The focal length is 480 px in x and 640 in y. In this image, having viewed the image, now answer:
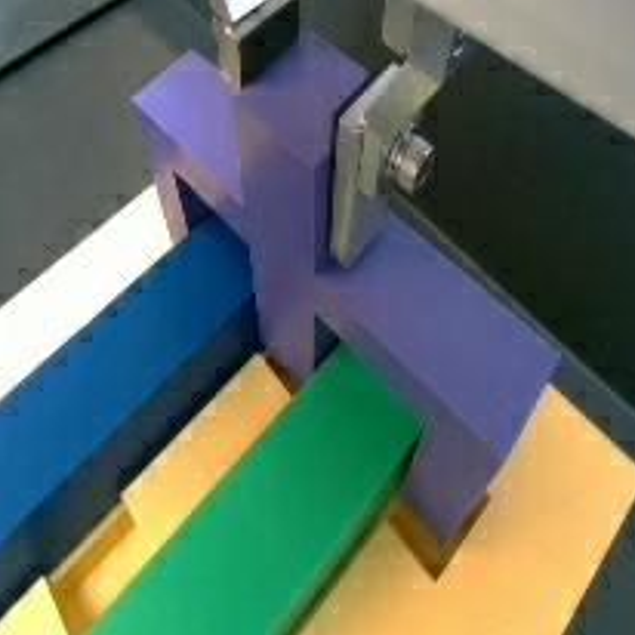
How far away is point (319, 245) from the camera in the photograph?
0.139 metres

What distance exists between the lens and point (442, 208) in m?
0.298

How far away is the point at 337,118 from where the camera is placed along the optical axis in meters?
0.115

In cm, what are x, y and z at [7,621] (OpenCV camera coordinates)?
(-10.7, 7.9, 16.1)

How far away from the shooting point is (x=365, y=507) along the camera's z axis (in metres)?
0.155

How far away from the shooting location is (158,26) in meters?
0.400

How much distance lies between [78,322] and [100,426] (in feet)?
0.216

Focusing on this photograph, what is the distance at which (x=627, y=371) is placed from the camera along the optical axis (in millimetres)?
253

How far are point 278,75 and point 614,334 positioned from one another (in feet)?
0.679

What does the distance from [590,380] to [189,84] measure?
0.229m

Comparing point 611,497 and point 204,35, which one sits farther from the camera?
point 204,35

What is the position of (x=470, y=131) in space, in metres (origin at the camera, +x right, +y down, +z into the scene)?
(0.083, -0.077, 0.267)

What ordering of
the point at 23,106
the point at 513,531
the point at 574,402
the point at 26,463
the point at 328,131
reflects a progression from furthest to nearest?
the point at 23,106 > the point at 574,402 > the point at 513,531 > the point at 26,463 > the point at 328,131

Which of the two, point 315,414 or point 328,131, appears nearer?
point 328,131

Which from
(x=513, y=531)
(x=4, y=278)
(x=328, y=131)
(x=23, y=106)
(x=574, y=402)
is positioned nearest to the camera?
(x=328, y=131)

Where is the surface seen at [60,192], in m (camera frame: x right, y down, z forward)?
(-0.179, -0.065, 0.318)

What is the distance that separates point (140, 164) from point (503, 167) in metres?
0.236

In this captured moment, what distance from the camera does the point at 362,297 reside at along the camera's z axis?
0.472 feet

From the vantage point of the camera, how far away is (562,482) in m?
0.186

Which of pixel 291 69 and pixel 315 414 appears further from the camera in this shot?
pixel 315 414

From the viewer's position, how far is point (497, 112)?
0.253 meters

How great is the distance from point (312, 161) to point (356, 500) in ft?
0.269

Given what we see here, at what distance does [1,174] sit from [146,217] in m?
0.170
